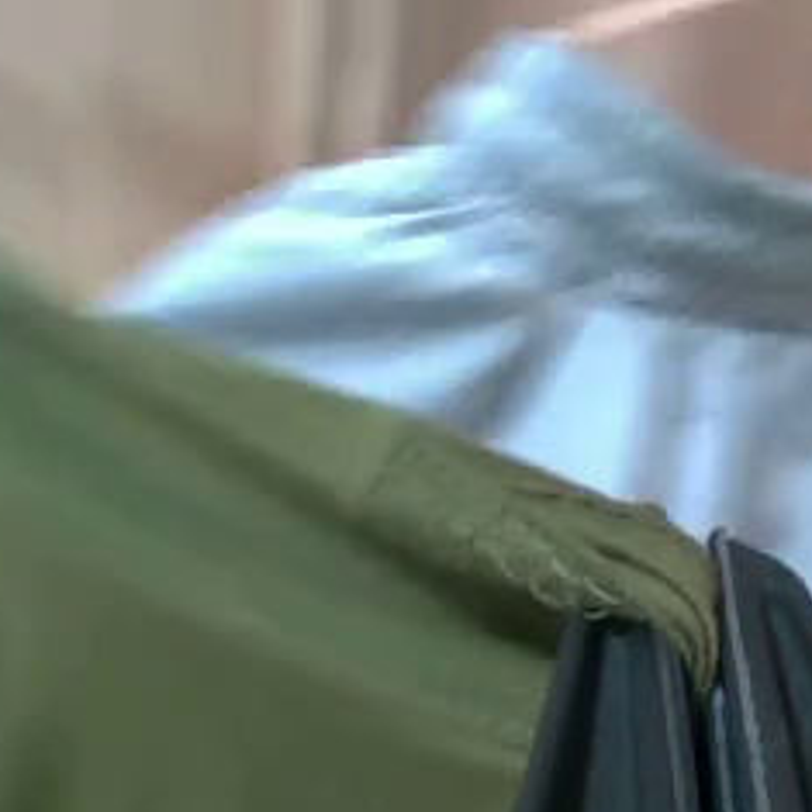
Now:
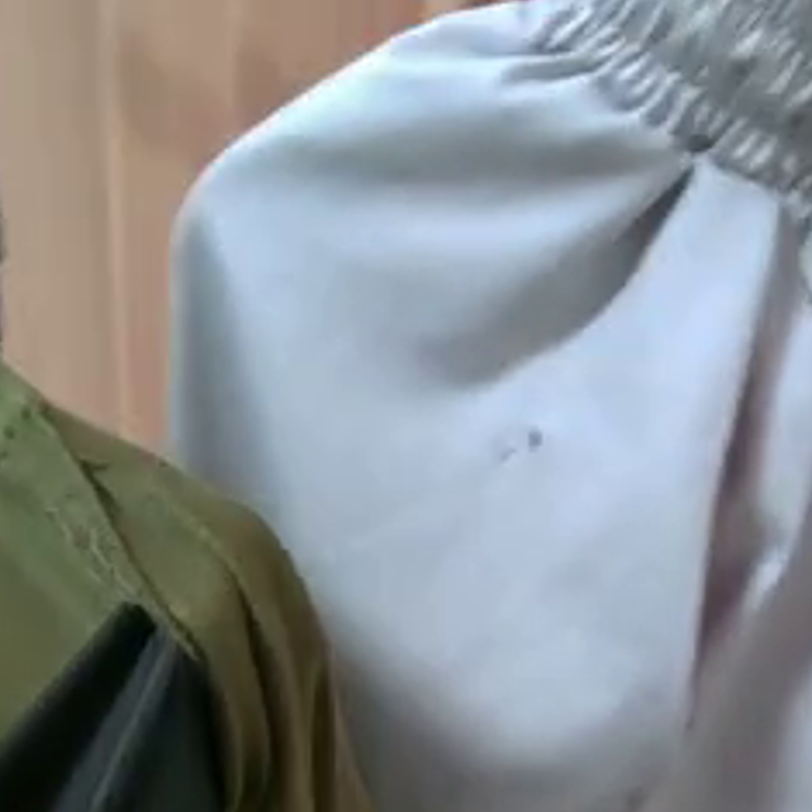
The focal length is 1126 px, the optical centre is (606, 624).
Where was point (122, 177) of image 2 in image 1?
out of view
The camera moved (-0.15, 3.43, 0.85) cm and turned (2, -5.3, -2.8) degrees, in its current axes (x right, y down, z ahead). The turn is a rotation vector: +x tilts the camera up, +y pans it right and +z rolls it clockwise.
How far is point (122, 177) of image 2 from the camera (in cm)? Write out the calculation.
Match in image 1: out of view, so can't triangulate
Estimated depth ≈ 78.3 cm
